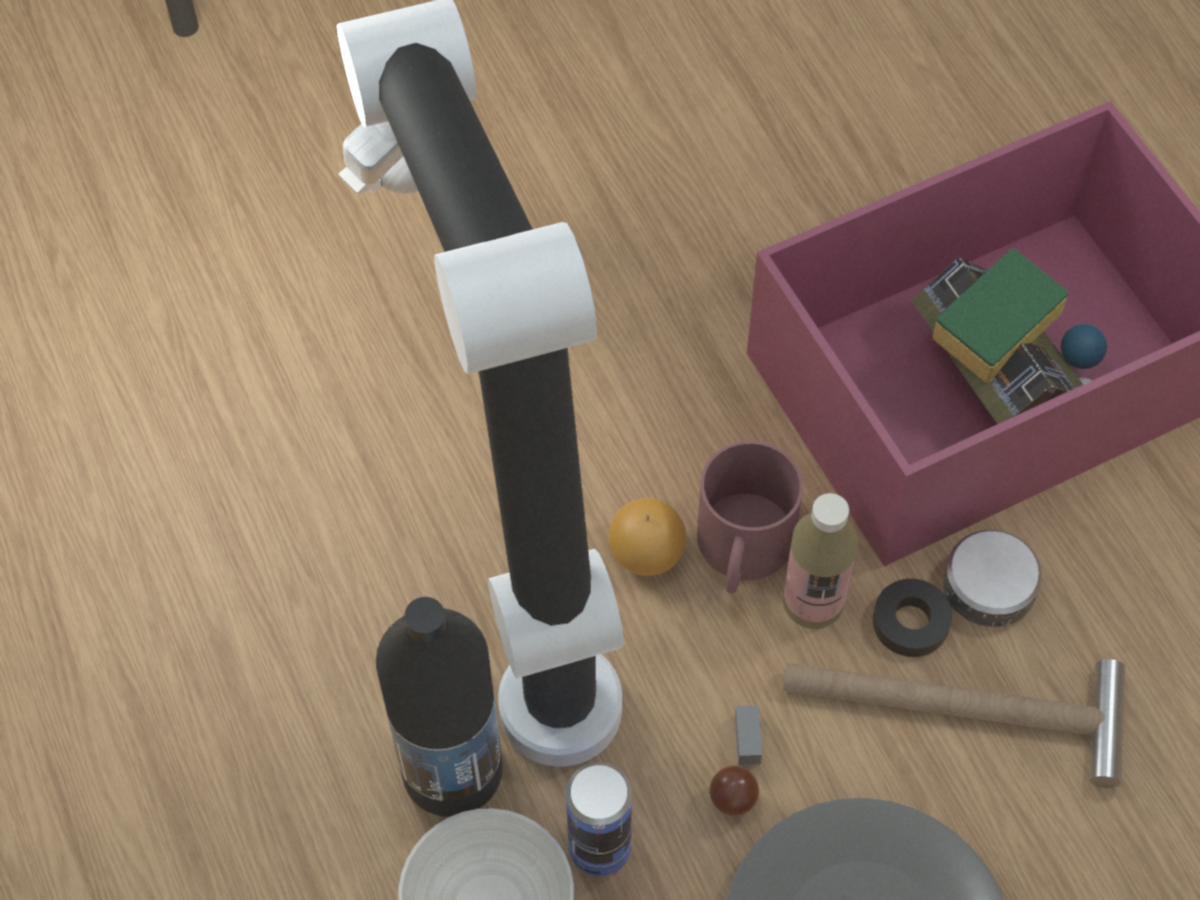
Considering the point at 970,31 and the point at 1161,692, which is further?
the point at 970,31

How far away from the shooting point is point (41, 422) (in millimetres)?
2020

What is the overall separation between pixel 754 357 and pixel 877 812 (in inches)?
18.49

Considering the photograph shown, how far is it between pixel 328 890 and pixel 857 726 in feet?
1.571

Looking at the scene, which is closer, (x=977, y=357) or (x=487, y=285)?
(x=487, y=285)

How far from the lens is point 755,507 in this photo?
196.5 cm

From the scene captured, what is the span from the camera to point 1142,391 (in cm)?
189.1

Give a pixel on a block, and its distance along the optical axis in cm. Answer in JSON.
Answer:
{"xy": [748, 735], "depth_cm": 183.4}

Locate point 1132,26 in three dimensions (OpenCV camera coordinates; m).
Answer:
(0.568, -0.452, 2.258)

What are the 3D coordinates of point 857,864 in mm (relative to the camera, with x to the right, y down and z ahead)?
(218, 351, 1793)

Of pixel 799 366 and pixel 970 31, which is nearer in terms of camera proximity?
pixel 799 366

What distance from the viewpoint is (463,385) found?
2.038m

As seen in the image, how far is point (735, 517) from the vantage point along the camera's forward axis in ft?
6.431

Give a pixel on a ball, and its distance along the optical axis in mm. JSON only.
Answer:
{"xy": [1083, 346], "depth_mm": 1964}

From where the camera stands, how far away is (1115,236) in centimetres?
207.1

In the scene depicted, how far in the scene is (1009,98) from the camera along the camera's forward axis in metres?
2.210

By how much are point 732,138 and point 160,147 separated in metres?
0.590

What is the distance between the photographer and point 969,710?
6.054 feet

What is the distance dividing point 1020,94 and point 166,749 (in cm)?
109.6
